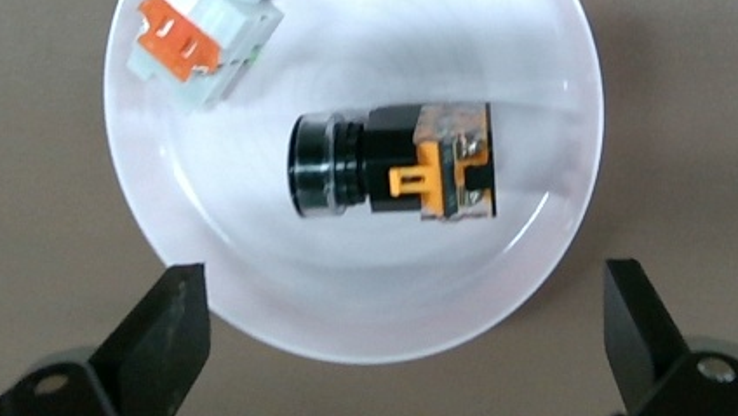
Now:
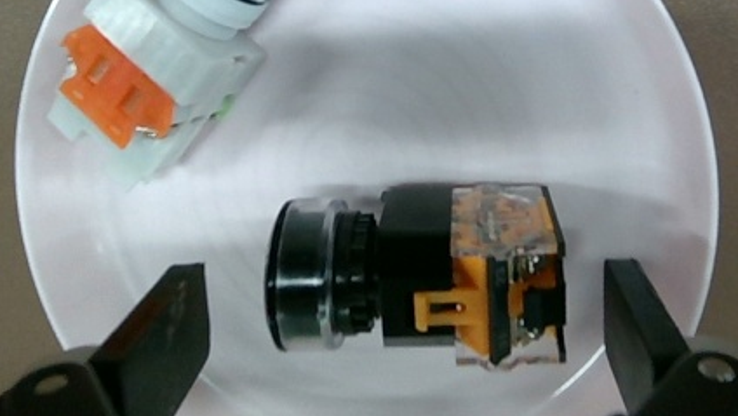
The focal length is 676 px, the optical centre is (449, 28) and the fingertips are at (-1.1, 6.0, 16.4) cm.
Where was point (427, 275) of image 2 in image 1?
[398, 155]
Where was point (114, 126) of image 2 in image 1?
[176, 66]
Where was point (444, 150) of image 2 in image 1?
[416, 81]
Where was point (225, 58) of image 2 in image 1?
[254, 16]
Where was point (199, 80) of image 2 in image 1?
[236, 32]
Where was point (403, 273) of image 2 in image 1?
[381, 155]
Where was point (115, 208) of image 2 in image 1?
[176, 131]
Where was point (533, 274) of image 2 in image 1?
[472, 155]
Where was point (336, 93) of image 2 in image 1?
[336, 42]
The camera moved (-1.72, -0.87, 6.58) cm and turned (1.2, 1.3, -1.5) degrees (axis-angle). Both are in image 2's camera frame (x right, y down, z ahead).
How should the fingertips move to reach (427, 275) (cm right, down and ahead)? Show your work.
Match in image 1: (398, 155)
Lens distortion: small
Without the rotation = (398, 155) rotated by (-1.2, -1.3, 1.5) degrees = (379, 168)
Shift in y = 168 − 275 = -107 px
Pixels from centre = 168 − 28 = 140 px
Depth = (focal length × move down − pixels from centre × move ahead) / shift = (676 × (-0.87) − 140 × 6.58) / (-107) = (-588.12 − 921.2) / (-107) = -1509.32 / (-107) = 14.1 cm
Right of the camera = (x − centre x) × depth / focal length = (427 − 449) × 14.1 / 676 = -0.5 cm
Down from the camera = (y − centre y) × depth / focal length = (275 − 28) × 14.1 / 676 = 5.2 cm
From the fingertips = (right, down, depth) − fingertips = (-0.5, 5.2, 14.1) − (-1.1, 6.0, 16.4) = (0.6, -0.8, -2.3) cm
Between the fingers? maybe
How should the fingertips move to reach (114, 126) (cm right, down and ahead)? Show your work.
Match in image 1: (176, 66)
Lens distortion: small
Without the rotation = (176, 66) rotated by (-1.2, -1.3, 1.5) degrees = (157, 73)
Shift in y = 73 − 126 = -53 px
Pixels from centre = 73 − 28 = 45 px
Depth = (focal length × move down − pixels from centre × move ahead) / shift = (676 × (-0.87) − 45 × 6.58) / (-53) = (-588.12 − 296.1) / (-53) = -884.22 / (-53) = 16.7 cm
Right of the camera = (x − centre x) × depth / focal length = (114 − 449) × 16.7 / 676 = -8.3 cm
Down from the camera = (y − centre y) × depth / focal length = (126 − 28) × 16.7 / 676 = 2.4 cm
From the fingertips = (right, down, depth) − fingertips = (-8.3, 2.4, 16.7) − (-1.1, 6.0, 16.4) = (-7.2, -3.6, 0.3) cm
Between the fingers? no
